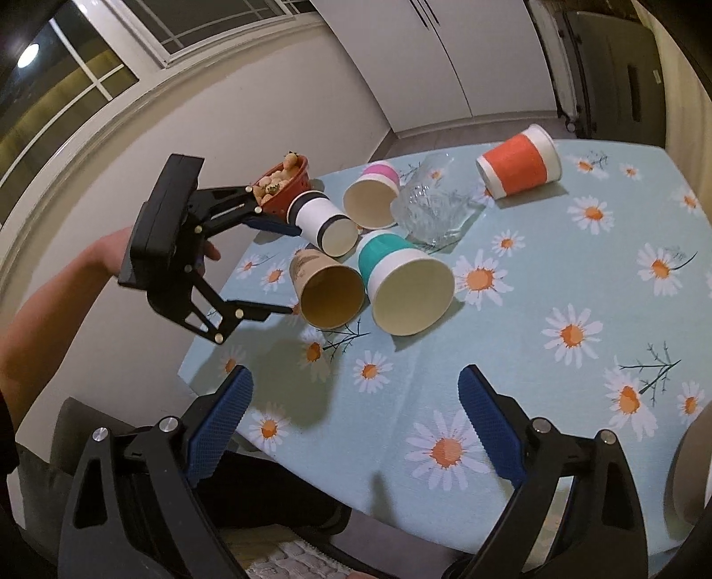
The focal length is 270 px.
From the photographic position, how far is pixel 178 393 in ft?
2.19

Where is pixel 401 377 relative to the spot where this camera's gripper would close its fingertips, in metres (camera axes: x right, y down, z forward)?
(0.041, 0.033, 0.098)

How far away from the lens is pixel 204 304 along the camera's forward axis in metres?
0.72

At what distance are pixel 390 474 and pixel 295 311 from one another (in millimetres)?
232

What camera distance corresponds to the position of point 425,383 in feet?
0.70

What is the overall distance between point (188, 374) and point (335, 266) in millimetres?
349

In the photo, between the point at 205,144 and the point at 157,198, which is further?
the point at 205,144

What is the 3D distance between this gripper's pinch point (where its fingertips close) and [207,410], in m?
0.07

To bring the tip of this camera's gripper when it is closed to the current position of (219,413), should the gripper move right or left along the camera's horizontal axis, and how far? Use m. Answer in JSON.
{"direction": "left", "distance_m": 0.048}

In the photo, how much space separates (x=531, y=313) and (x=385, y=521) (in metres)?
0.21

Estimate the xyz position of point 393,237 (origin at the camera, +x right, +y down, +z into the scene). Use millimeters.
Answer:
(38, -55, 251)

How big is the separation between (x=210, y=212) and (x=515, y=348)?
295 mm

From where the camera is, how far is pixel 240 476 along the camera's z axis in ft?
1.22

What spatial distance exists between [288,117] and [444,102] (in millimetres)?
879

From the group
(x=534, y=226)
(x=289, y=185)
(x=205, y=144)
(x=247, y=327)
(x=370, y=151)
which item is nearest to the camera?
(x=534, y=226)

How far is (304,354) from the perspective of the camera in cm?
29.9

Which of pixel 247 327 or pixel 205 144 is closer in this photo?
pixel 247 327

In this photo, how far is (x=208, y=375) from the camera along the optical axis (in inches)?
14.58

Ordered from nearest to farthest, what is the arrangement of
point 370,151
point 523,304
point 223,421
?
point 223,421
point 523,304
point 370,151

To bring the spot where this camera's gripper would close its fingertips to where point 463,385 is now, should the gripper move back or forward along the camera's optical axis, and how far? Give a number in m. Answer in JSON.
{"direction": "back", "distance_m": 0.022}

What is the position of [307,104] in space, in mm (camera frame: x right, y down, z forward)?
(-197, -830, 965)

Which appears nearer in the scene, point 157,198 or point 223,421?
point 223,421

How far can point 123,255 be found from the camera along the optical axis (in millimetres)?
183

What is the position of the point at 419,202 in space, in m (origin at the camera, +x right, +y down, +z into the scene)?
(0.067, -0.093, 0.256)

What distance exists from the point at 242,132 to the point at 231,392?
37.66 inches

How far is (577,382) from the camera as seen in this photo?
0.14 meters

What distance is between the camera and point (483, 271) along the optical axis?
0.24 meters
